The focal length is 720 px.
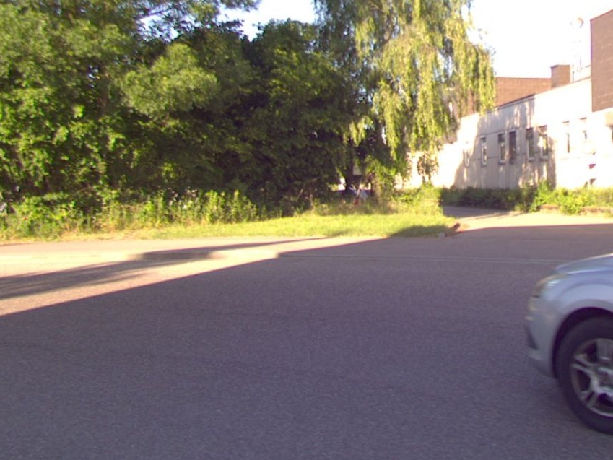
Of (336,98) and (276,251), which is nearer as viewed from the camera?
(276,251)

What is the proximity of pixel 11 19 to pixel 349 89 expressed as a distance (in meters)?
10.9

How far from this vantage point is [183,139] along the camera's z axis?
2222 centimetres

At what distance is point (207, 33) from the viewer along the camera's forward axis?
23075 mm

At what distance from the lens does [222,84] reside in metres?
20.3

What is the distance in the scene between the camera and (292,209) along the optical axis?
2449cm

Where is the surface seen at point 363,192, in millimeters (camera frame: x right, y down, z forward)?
(2018, -1265, 25131)

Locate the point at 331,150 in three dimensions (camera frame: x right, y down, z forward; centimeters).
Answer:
(86, -259, 2440)

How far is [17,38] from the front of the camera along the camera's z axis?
17037 mm

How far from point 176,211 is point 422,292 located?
533 inches

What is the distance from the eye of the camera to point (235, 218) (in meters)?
22.4

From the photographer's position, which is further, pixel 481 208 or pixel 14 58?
pixel 481 208

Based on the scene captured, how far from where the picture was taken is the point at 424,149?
1096 inches

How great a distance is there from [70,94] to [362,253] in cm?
816

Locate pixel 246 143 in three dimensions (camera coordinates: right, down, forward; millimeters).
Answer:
(-1892, -2783, 24370)

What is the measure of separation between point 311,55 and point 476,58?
6.02 metres

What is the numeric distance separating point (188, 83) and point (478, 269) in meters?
10.1

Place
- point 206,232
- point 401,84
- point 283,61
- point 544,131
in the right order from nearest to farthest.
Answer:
point 206,232 < point 283,61 < point 401,84 < point 544,131

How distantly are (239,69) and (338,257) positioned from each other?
9326mm

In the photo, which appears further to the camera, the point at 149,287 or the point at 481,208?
the point at 481,208

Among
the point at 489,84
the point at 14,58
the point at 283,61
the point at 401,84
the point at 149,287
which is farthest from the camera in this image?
the point at 401,84

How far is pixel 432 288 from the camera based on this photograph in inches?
347

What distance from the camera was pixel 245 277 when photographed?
10.8 m
